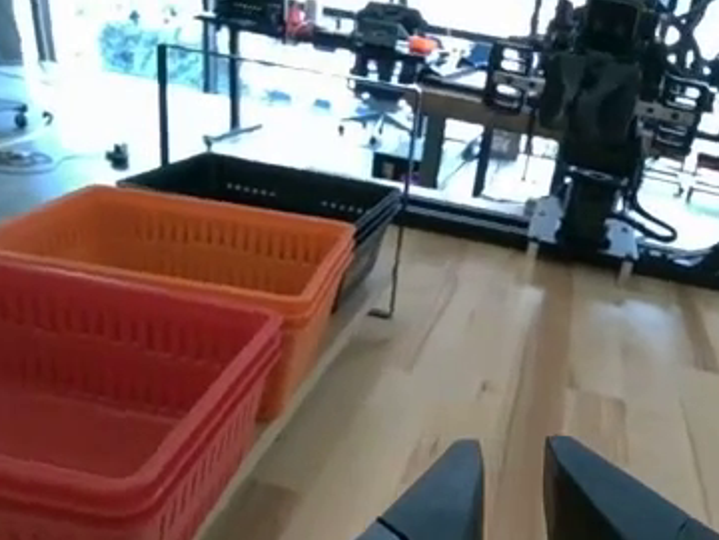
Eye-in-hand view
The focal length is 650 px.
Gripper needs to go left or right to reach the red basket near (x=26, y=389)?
Left

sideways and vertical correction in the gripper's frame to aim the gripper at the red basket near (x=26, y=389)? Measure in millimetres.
200 millimetres left and 56 millimetres down

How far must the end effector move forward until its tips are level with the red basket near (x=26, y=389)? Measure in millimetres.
166 millimetres

